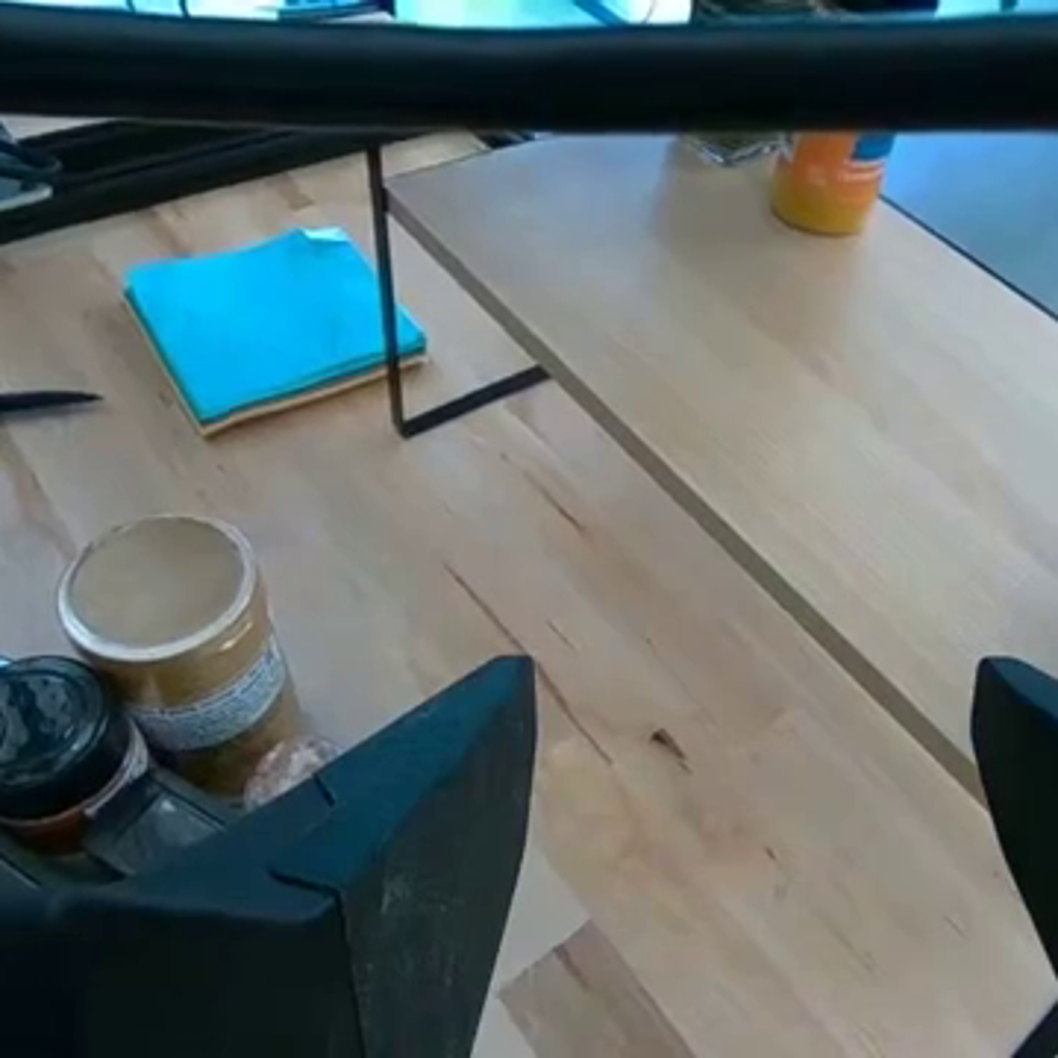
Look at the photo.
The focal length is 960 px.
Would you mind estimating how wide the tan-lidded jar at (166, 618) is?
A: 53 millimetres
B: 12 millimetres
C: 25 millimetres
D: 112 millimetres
A: 53 millimetres
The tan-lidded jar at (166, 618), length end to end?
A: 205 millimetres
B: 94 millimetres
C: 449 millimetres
B: 94 millimetres
